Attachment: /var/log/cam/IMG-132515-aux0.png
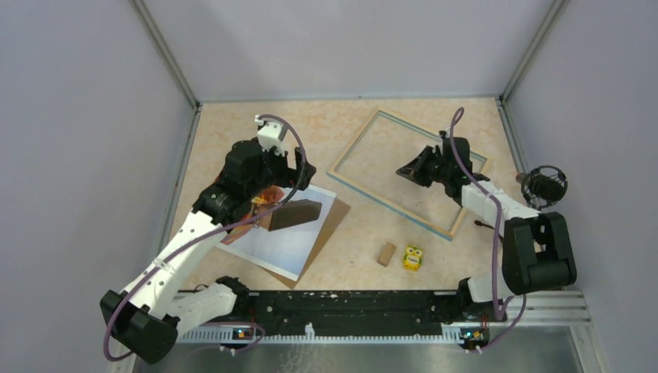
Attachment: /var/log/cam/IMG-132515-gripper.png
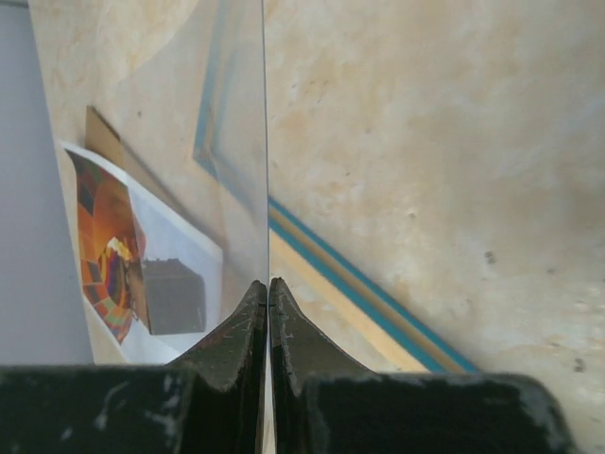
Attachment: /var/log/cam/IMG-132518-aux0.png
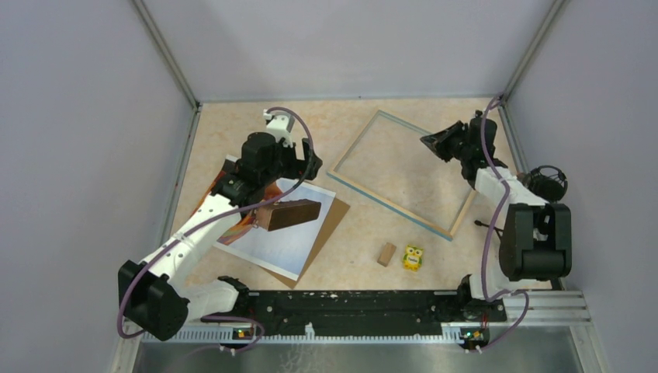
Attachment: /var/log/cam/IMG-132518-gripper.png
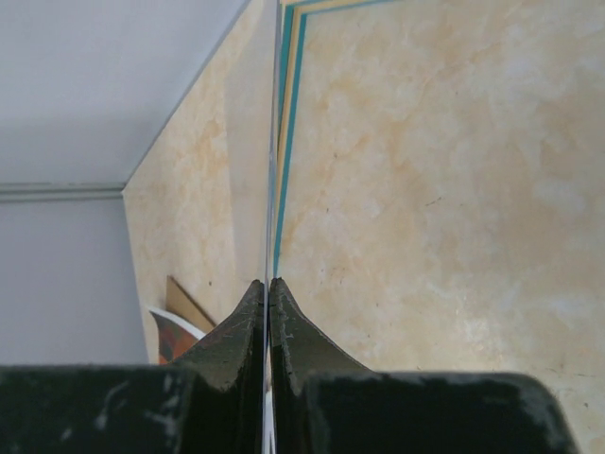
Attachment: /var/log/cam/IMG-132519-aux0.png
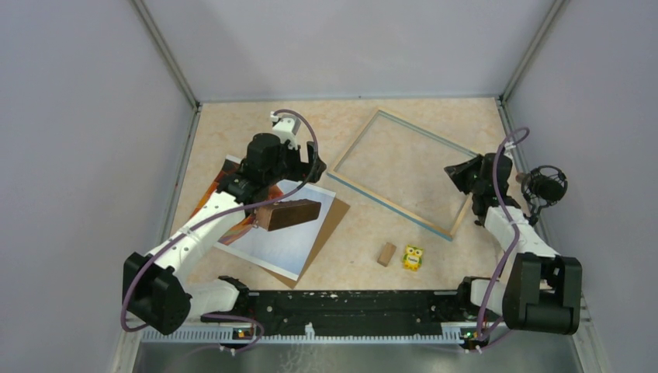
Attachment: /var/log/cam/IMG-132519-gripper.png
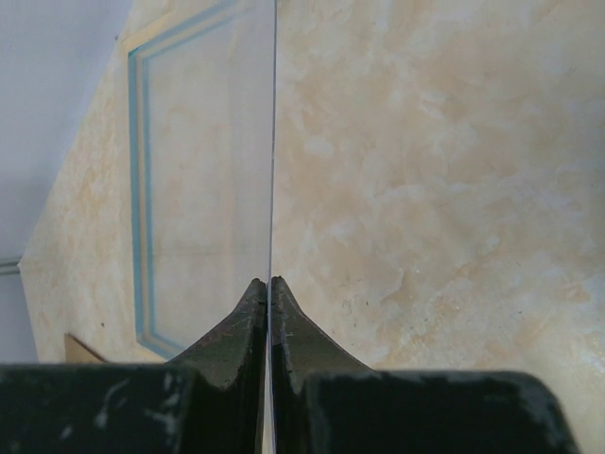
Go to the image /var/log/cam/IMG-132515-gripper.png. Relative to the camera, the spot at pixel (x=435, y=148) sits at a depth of 21 cm.
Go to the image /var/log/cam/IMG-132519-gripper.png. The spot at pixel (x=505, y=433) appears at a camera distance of 3 cm.
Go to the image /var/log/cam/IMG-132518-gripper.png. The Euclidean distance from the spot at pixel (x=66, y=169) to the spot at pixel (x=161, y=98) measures 31 cm.
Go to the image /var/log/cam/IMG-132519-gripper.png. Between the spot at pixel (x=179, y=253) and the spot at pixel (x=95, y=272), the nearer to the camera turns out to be the spot at pixel (x=179, y=253).
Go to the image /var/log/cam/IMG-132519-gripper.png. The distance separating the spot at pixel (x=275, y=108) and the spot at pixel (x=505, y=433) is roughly 29 cm.
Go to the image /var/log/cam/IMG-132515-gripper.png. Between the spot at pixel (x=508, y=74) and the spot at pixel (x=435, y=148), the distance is 4 cm.
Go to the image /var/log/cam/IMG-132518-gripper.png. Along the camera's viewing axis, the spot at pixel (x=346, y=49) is 33 cm out.
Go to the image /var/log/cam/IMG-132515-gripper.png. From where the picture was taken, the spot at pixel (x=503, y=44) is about 18 cm away.
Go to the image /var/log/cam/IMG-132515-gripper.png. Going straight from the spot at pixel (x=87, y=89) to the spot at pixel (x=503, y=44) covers 53 cm.
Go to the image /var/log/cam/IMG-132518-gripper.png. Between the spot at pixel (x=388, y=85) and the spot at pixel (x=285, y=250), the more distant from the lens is the spot at pixel (x=285, y=250).
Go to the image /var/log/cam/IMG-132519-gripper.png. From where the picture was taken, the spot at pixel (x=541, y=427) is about 3 cm away.
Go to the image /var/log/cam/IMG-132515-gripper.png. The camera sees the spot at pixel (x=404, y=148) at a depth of 22 cm.
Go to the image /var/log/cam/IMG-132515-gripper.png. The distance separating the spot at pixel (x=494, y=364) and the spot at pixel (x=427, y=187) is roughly 9 cm.
